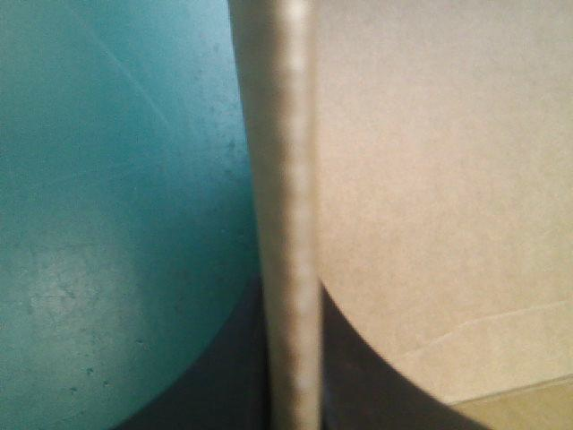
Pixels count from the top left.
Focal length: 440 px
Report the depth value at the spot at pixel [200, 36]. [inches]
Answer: 8.7 inches
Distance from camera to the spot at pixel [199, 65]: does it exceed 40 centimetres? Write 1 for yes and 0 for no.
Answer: 0
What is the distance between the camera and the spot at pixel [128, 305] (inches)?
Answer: 9.0 inches
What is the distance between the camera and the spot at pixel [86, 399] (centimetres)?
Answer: 23.0 centimetres
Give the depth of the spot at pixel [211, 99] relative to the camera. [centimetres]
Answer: 22.3 centimetres
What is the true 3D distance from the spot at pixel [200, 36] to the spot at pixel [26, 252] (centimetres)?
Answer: 13.8 centimetres
